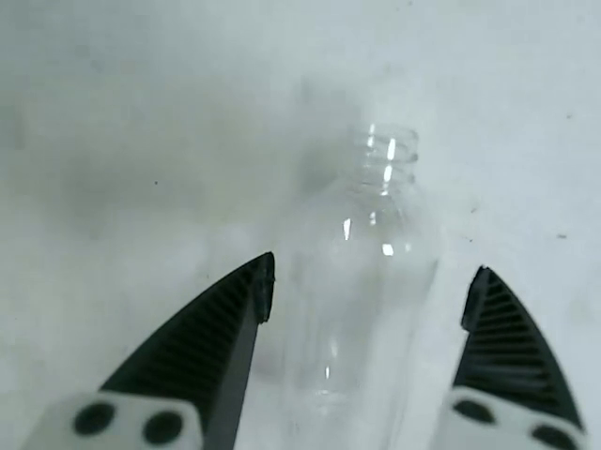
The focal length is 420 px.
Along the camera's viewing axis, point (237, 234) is 5.8 in out.
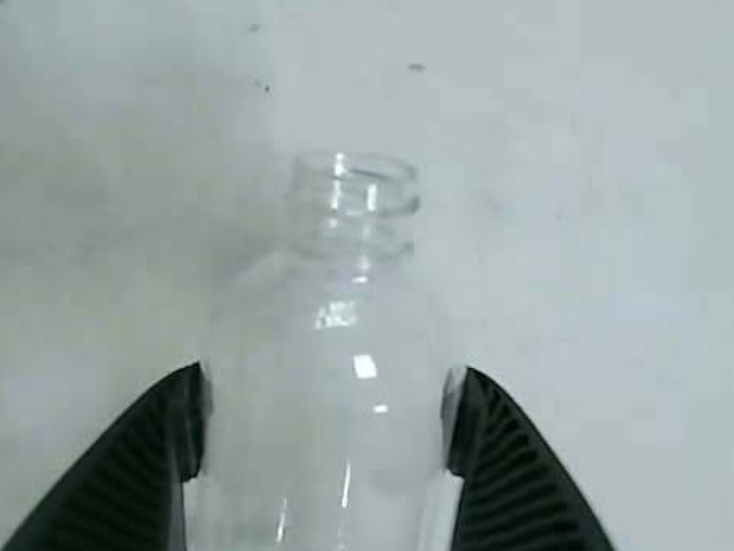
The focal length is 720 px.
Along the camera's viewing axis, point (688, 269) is 6.9 in out.
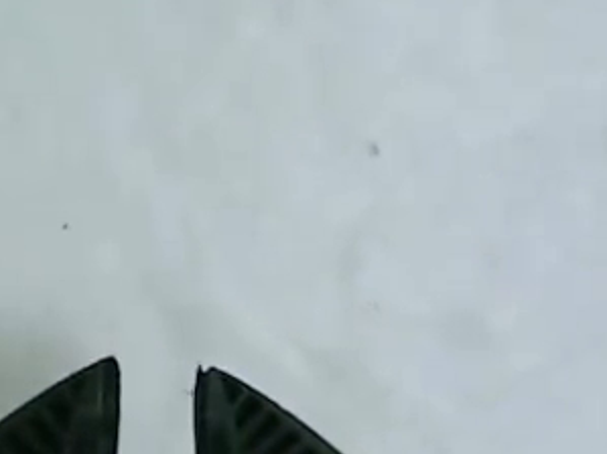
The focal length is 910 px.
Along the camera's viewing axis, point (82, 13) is 6.8 in out.
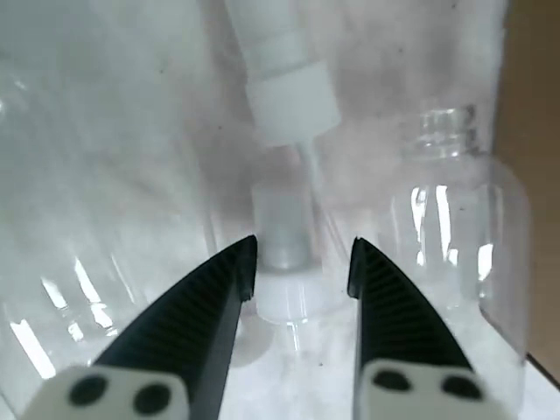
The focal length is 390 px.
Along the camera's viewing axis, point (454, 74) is 5.5 in out.
